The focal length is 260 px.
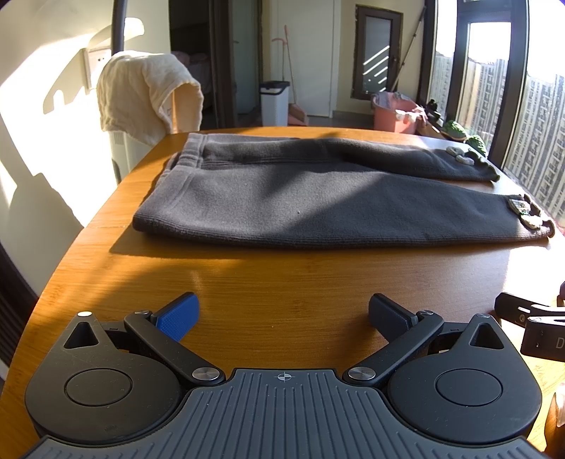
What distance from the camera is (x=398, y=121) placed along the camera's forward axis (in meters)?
1.752

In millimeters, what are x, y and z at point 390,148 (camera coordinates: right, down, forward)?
(131, -105, 296)

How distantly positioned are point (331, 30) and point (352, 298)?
2600 millimetres

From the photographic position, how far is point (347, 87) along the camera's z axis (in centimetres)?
225.4

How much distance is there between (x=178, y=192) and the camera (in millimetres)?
233

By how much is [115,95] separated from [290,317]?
454mm

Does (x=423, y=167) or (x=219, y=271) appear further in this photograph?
(x=423, y=167)

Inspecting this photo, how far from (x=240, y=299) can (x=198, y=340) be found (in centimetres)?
3.9

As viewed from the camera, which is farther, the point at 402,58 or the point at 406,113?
the point at 402,58

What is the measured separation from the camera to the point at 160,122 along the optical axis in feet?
1.331

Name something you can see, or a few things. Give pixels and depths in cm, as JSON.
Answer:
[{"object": "wooden table", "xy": [283, 282], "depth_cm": 17.7}]

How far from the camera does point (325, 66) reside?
2.108 m

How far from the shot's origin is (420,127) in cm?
186.6

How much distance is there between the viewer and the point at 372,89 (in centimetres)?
223.3

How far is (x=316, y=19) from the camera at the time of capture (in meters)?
1.818

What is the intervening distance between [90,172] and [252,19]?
2.234 meters

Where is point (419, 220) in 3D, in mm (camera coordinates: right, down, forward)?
(124, -13, 221)
